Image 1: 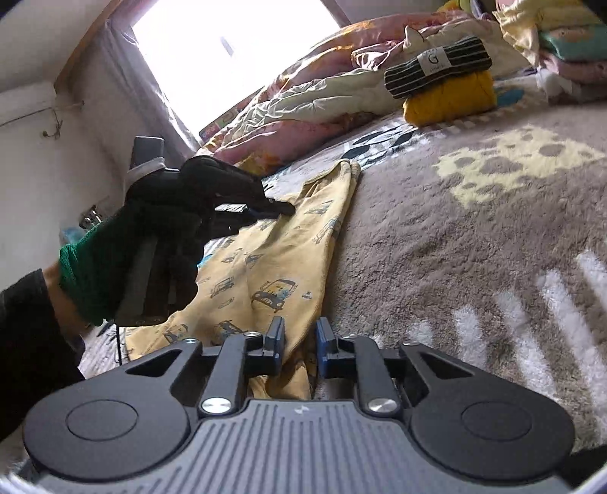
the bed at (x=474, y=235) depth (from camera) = 143 mm.
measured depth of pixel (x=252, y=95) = 1621 mm.
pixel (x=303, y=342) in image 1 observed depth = 138 mm.
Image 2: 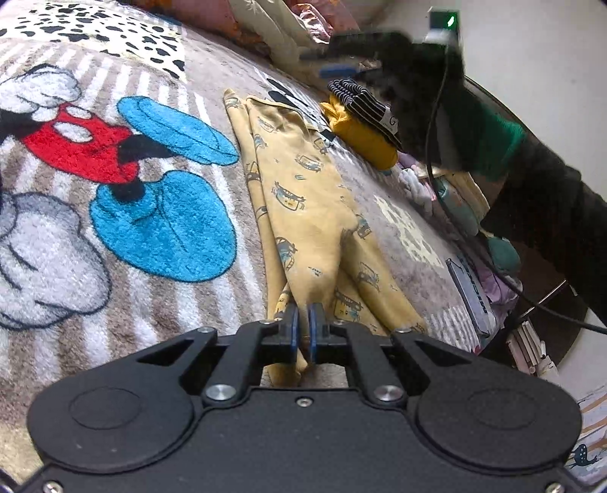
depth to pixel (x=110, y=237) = 113 mm.
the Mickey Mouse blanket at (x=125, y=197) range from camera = 132 mm.
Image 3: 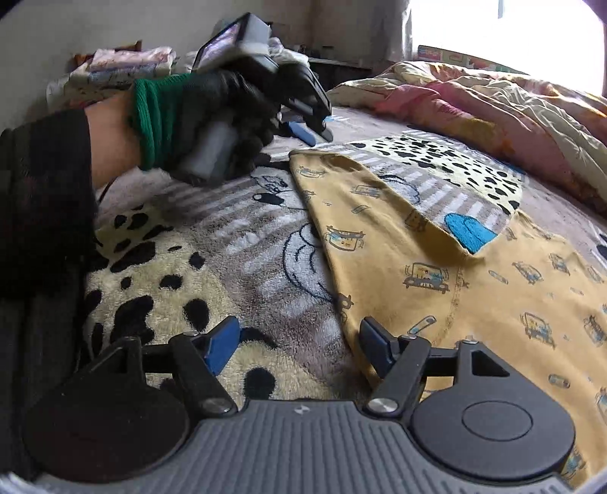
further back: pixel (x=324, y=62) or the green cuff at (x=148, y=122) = Pixel (x=324, y=62).
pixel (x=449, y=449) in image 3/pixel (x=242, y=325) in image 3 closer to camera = Pixel (x=449, y=449) in image 3.
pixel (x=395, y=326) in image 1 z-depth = 131 mm.
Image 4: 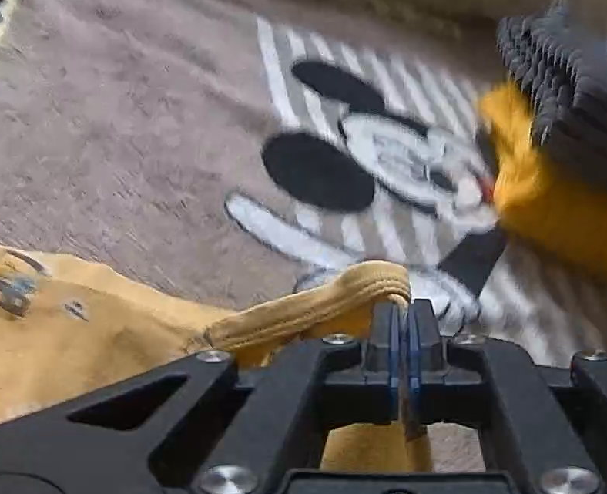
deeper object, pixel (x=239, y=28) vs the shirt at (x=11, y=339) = Pixel (x=239, y=28).
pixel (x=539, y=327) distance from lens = 300 mm.
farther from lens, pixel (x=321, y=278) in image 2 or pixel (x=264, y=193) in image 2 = Pixel (x=264, y=193) in image 2.
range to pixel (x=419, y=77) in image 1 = 338 mm.
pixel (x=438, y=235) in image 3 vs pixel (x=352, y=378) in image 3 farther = Pixel (x=438, y=235) in image 3.
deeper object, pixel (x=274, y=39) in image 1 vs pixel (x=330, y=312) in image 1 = Pixel (x=274, y=39) in image 1.
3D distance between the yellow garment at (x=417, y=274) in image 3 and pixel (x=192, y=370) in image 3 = 161 mm.
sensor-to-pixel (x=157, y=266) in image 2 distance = 125 mm.
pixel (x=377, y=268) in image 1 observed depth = 175 mm.
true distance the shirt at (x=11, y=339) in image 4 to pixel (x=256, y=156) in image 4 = 167 mm.
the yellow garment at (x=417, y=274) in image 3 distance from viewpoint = 184 mm.
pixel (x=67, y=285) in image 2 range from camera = 86 mm.
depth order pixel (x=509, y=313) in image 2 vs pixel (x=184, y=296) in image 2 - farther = Pixel (x=509, y=313) in image 2.
